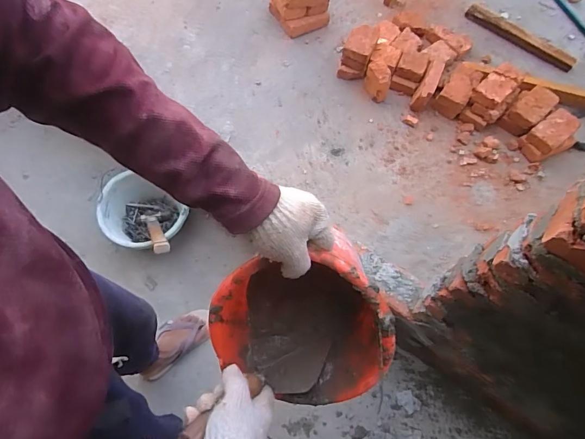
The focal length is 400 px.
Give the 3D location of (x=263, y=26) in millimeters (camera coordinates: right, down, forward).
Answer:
(-127, -847, 1743)

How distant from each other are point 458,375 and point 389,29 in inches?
54.37

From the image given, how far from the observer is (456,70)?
157.4 cm

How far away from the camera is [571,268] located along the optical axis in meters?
0.506

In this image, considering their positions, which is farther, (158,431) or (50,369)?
(158,431)

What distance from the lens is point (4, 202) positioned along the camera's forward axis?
25.2cm

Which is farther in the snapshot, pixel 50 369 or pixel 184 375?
pixel 184 375

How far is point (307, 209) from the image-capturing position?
1.307 feet

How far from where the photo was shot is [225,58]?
1676 mm

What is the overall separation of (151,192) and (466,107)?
1.200 m

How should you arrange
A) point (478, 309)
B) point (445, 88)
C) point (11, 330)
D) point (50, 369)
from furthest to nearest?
point (445, 88) > point (478, 309) > point (50, 369) > point (11, 330)

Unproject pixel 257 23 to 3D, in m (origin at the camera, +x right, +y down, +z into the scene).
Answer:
(-0.155, -0.867, 1.756)

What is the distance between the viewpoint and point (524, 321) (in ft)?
2.269

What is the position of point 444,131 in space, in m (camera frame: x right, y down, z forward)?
(0.590, -0.341, 1.546)

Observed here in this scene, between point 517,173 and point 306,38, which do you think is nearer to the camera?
point 517,173

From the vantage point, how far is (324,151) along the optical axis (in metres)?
1.525

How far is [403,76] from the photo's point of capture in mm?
1581

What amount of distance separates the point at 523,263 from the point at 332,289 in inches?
10.95

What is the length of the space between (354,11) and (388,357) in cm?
175.6

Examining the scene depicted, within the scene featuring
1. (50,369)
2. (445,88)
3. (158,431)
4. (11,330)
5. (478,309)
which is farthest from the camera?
(445,88)

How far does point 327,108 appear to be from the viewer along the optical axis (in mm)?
1591

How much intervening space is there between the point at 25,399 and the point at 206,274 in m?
1.045

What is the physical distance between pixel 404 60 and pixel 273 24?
0.594 m
